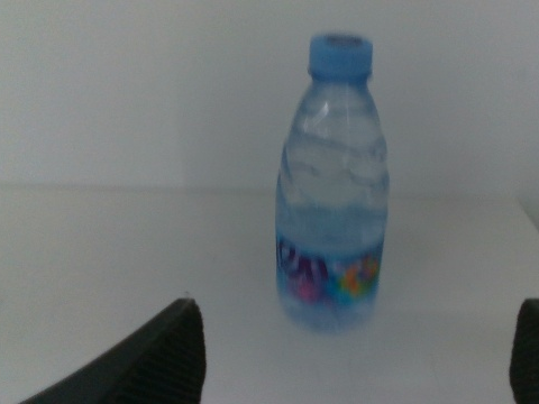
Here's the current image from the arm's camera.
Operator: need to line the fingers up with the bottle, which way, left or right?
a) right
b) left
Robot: b) left
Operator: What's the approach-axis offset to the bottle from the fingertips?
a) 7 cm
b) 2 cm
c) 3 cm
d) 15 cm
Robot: d) 15 cm
